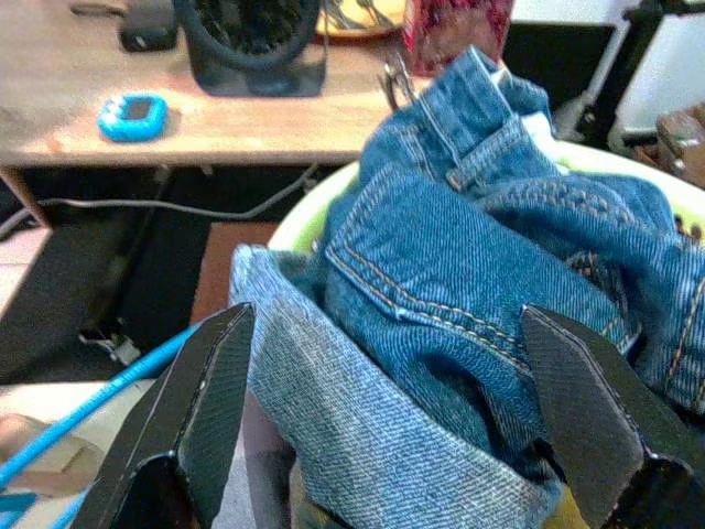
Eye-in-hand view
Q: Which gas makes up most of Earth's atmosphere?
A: Nitrogen.
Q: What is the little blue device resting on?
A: The wooden tabletop.
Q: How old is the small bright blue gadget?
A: Can't tell from the photo.
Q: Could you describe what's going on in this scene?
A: A gripper's two dark fingers reach toward a pile of clothing, mostly blue denim, heaped in a pale green container. Behind it is a wooden surface holding a small blue gadget, a round black device and a few other items. A light-coloured cable runs beneath that surface, and a bright blue cord or tube crosses the lower left.
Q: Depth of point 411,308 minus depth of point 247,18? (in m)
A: -0.359 metres
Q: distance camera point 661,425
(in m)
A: 0.069 metres
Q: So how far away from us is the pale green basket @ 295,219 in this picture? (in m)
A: 0.247 metres
